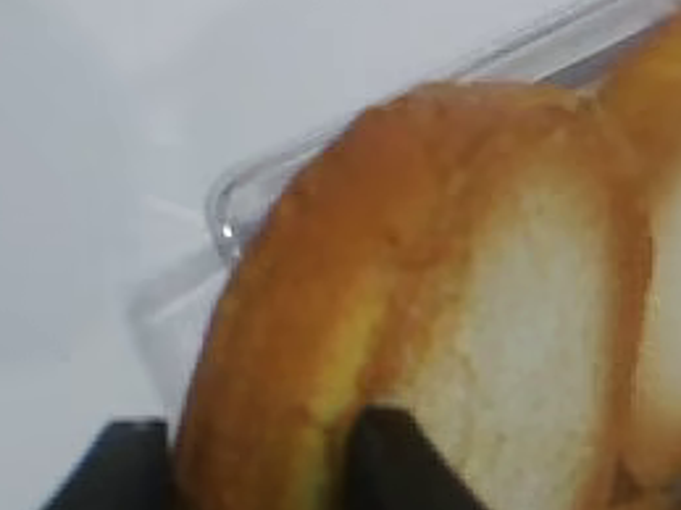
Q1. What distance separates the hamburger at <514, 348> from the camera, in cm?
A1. 14.5 cm

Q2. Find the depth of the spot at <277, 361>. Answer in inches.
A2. 4.6 in

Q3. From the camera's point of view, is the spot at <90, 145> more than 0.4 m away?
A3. no

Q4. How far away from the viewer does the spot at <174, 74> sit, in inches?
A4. 12.1 in

